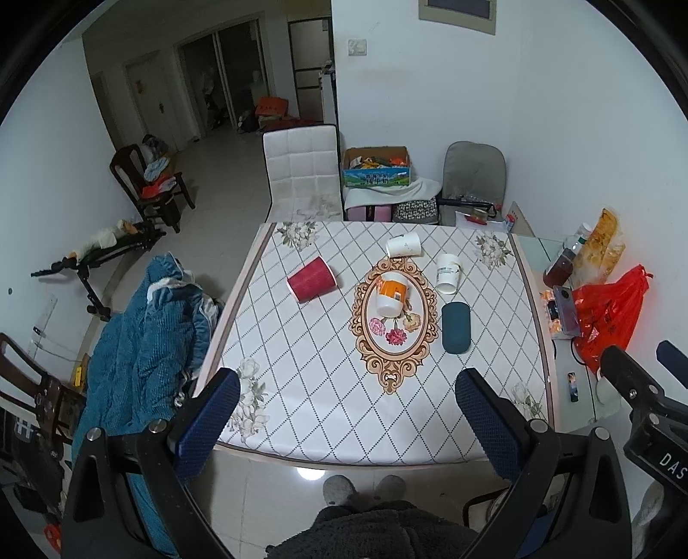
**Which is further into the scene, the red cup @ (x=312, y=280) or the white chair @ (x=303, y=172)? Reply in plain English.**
The white chair, by depth.

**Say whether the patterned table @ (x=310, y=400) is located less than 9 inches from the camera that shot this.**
no

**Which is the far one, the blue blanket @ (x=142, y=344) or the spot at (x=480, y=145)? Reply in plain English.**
The spot at (x=480, y=145) is further away.

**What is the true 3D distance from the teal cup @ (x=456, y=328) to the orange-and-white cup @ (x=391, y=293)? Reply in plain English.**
Approximately 6.6 inches.

